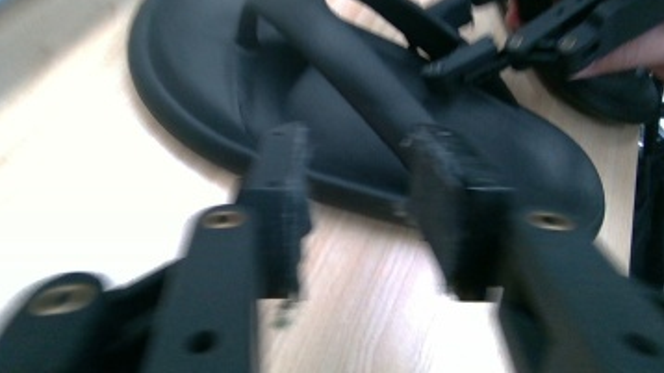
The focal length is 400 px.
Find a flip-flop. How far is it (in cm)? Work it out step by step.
Location: (249, 60)
Endpoints: (134, 21), (595, 174)
Size in the image = √((595 - 134)² + (174 - 21)²) = 486 px
True size ≈ 27.4 cm
Distance = focal length × true size / size in the image = 400 × 27.4 / 486 = 22.6 cm
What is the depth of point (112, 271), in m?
0.166
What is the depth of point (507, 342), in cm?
6.9
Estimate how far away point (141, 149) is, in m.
0.191
